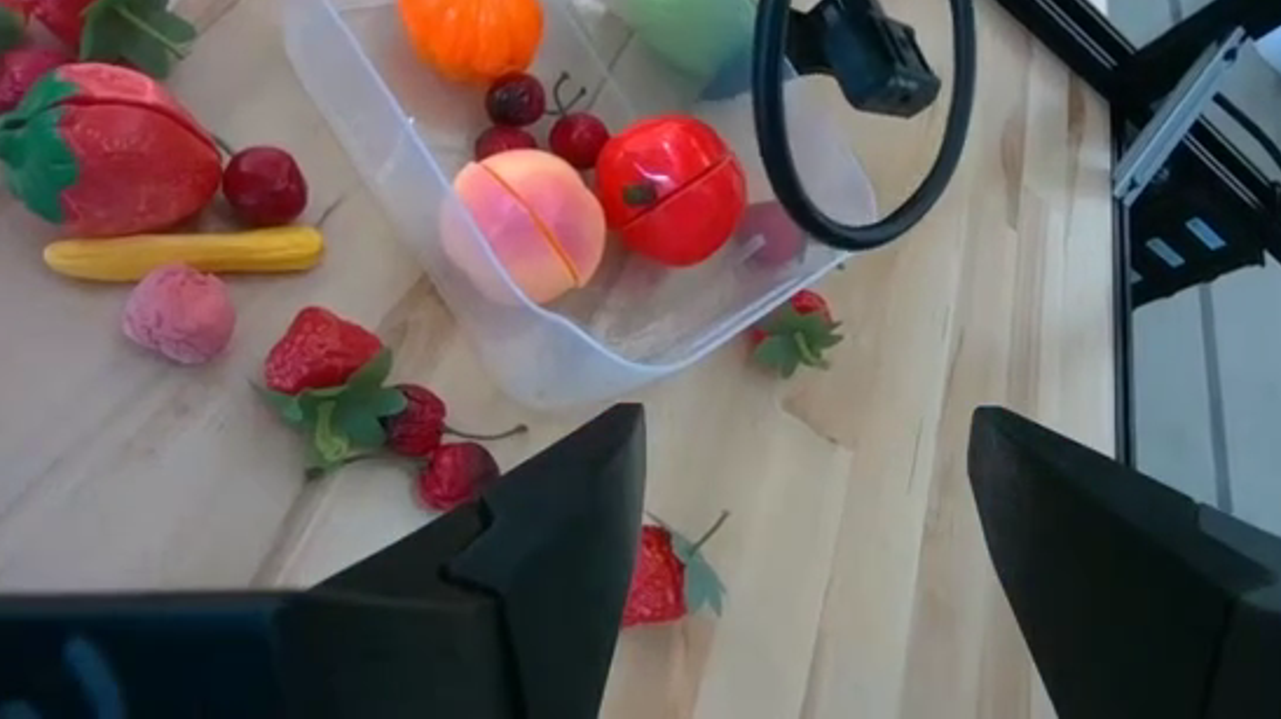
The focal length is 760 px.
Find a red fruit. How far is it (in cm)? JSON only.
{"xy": [670, 186], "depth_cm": 27.8}
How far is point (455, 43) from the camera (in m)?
0.27
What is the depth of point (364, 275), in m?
0.25
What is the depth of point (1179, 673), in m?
0.06
